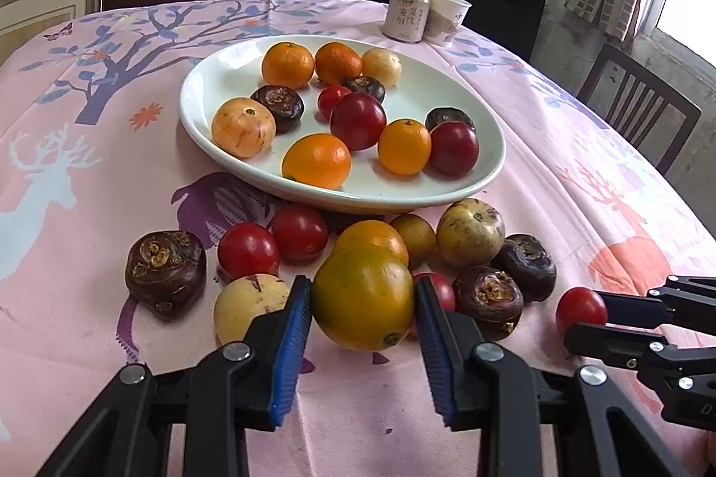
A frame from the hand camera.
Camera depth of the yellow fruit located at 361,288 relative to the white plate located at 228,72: closer.
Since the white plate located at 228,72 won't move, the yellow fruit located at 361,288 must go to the left in the image to meet it.
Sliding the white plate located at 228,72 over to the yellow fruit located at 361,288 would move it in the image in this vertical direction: down.
